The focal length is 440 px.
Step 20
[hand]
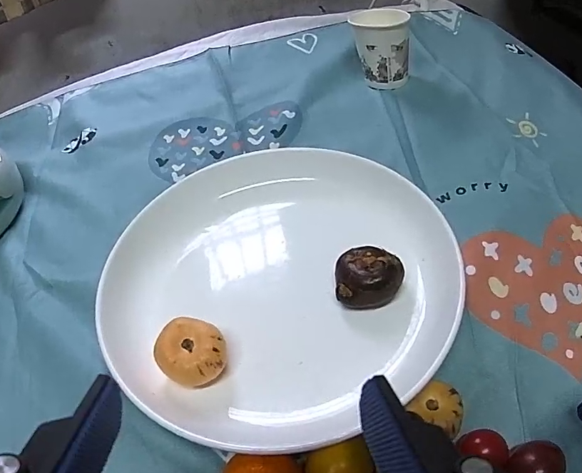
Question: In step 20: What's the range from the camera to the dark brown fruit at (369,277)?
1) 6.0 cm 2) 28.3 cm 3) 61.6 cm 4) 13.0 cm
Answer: 2)

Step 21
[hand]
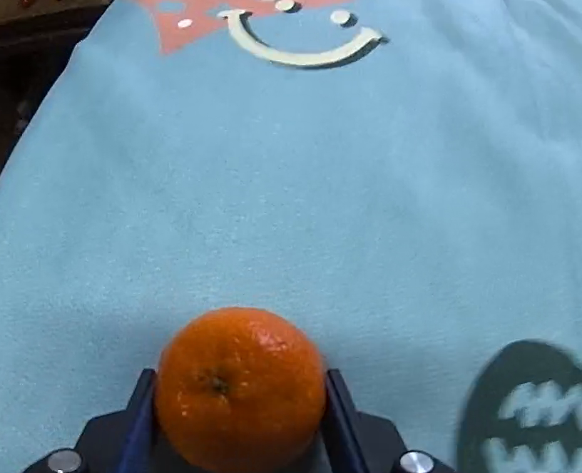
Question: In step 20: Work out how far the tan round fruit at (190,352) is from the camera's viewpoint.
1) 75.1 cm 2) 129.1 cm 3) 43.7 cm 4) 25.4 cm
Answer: 4)

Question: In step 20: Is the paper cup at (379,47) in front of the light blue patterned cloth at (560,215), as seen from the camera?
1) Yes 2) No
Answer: 2)

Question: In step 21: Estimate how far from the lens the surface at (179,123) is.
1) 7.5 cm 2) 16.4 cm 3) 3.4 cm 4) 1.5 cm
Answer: 2)

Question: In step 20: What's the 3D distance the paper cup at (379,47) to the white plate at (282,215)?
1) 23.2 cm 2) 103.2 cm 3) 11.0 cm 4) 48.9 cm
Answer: 1)

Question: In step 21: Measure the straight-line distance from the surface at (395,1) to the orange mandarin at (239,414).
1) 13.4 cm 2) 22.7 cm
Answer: 2)

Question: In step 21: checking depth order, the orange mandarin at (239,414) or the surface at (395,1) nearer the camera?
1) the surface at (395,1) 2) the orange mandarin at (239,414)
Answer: 2)

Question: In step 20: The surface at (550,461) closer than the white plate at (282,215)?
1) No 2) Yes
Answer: 2)

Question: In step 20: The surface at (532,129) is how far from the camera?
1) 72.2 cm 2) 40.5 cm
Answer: 2)

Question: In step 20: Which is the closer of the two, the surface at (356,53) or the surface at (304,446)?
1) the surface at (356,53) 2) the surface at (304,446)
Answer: 2)

